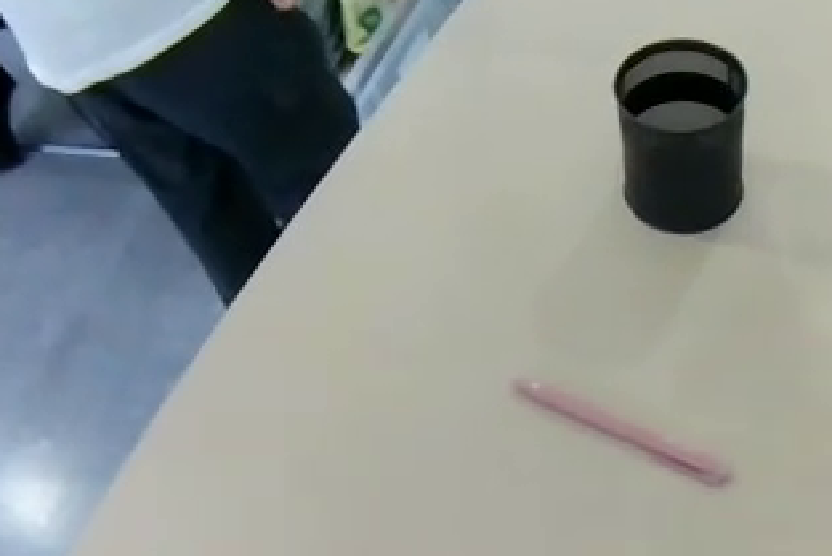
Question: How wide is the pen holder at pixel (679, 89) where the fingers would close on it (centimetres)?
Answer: 7.1 cm

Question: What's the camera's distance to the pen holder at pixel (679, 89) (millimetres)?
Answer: 607 mm

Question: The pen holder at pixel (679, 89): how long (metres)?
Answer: 0.126 m

